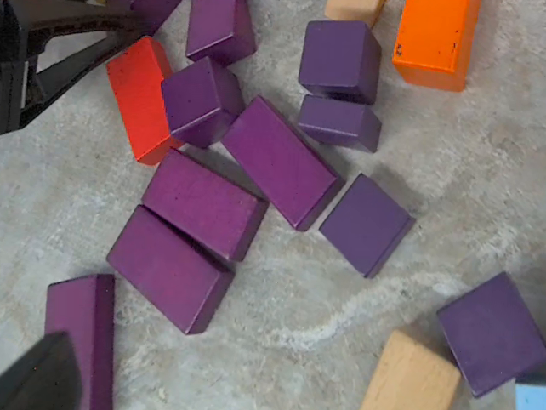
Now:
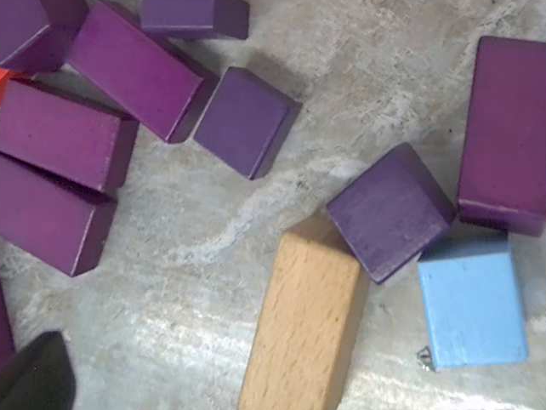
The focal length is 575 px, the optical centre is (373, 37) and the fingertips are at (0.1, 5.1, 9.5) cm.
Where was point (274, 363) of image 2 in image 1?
out of view
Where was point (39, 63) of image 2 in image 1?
[195, 138]
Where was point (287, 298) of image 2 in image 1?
[389, 393]
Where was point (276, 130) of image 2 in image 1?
[393, 238]
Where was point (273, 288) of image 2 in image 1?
[376, 381]
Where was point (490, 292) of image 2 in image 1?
out of view
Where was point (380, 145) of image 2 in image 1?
[482, 272]
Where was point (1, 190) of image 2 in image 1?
[141, 241]
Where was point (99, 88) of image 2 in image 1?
[243, 170]
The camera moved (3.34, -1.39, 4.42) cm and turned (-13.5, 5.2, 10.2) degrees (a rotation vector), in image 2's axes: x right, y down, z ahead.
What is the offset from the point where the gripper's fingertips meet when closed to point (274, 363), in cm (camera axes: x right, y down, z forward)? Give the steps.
In image 1: out of view, so can't triangulate
Depth ≈ 20.6 cm
Right of the camera ≈ -3.5 cm
Down from the camera ≈ 10.9 cm
Offset = (right, down, depth) − fingertips = (-3.5, 10.9, 20.6) − (0.1, 5.1, 9.5) = (-3.6, 5.8, 11.1) cm
Would closing now pinch that exact spot? no
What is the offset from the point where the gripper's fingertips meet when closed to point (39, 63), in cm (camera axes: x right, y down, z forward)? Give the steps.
In image 1: (195, 138)
Lens distortion: small
Without the rotation = (195, 138) rotated by (13.5, -5.2, -10.2) degrees = (149, 38)
Disparity in x = 149 − 39 = 110 px
Pixels from centre = 149 − 373 = -224 px
Depth = (focal length × move right − pixels from centre × move ahead) ÷ disparity = (575 × 3.34 − (-224) × 4.42) ÷ 110 = (1920.5 − (-990.08)) ÷ 110 = 2910.58 ÷ 110 = 26.5 cm
Right of the camera = (x − centre x) × depth ÷ focal length = (39 − 373) × 26.5 ÷ 575 = -15.4 cm
Down from the camera = (y − centre y) × depth ÷ focal length = (63 − 37) × 26.5 ÷ 575 = 1.2 cm
Offset = (right, down, depth) − fingertips = (-15.4, 1.2, 26.5) − (0.1, 5.1, 9.5) = (-15.5, -3.9, 17.0) cm
Would closing now pinch that exact spot? no
